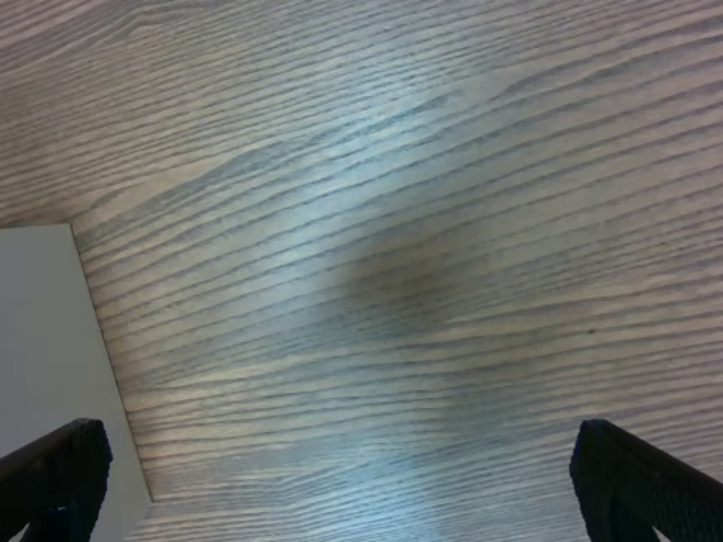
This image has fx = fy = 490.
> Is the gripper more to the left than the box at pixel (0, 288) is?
no
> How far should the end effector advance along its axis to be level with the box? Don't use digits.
thirteen centimetres
